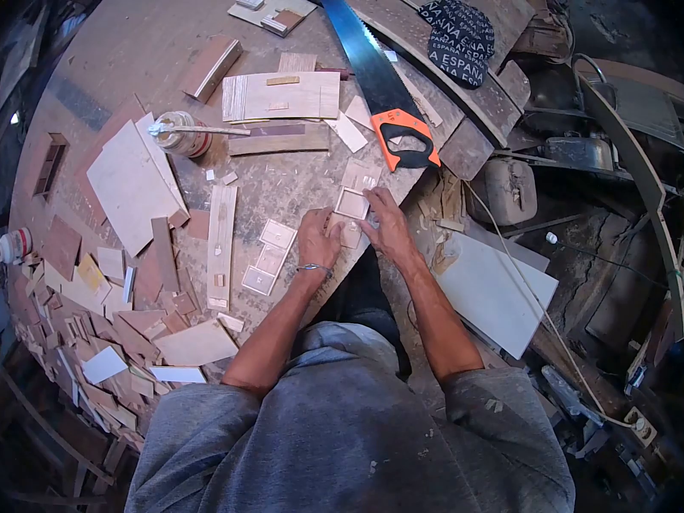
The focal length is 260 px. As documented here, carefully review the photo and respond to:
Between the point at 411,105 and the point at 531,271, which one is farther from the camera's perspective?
the point at 531,271

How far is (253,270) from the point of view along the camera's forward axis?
1.735ft

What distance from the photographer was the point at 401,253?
456 mm

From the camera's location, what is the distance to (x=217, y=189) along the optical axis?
47.8 cm

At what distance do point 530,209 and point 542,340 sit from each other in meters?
0.60

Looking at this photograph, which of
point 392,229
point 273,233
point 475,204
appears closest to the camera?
point 392,229

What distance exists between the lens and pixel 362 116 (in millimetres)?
484

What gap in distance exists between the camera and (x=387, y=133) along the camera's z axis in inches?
18.83

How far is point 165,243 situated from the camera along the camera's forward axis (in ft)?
1.55

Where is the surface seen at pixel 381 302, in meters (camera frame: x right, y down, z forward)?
(0.118, 0.134, 0.767)

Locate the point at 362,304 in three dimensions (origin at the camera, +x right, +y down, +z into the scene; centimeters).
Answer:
(6.0, 13.7, 74.8)

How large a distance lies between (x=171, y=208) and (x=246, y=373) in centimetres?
36.7

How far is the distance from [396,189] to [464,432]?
463 mm

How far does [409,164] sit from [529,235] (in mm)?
1200

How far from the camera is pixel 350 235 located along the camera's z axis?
0.54 m

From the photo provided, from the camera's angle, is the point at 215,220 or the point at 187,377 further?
the point at 187,377

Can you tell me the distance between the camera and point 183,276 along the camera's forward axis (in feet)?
1.69

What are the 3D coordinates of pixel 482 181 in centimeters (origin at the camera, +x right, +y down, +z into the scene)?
(65.2, -35.0, 106.1)

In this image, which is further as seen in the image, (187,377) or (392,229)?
(187,377)

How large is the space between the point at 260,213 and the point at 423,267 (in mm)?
332

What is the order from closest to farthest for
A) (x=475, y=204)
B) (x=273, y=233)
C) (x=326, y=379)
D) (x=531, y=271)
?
(x=326, y=379), (x=273, y=233), (x=531, y=271), (x=475, y=204)

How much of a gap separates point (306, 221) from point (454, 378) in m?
0.36

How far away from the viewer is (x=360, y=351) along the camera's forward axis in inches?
19.23
